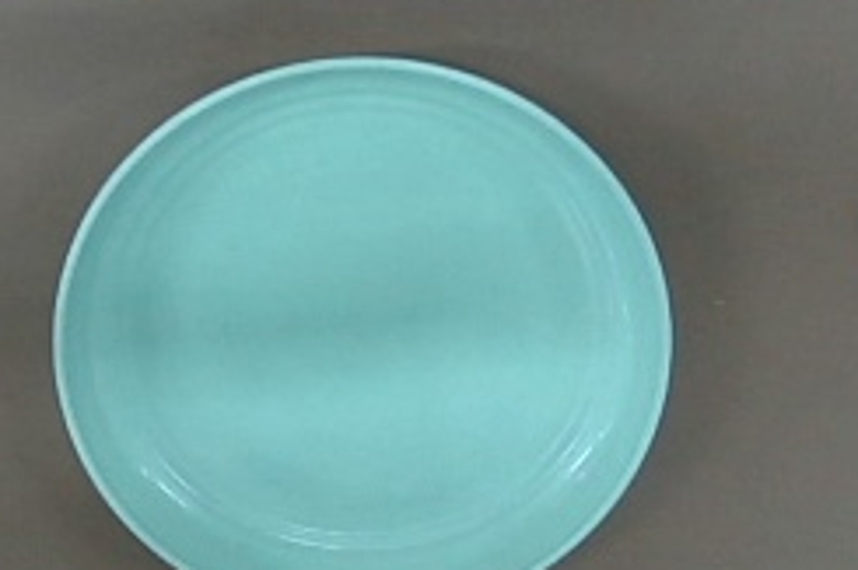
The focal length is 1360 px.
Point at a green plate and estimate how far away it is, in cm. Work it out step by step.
Pixel: (369, 333)
Edges: (57, 340), (670, 340)
Span in pixels = 670 - 57 = 613 px
Real span ≈ 19.5 cm
Depth = focal length * real span / span in pixels = 1360 * 19.5 / 613 = 43.3 cm
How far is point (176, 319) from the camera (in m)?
0.452
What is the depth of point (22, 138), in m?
0.437
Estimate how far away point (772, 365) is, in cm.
46.6
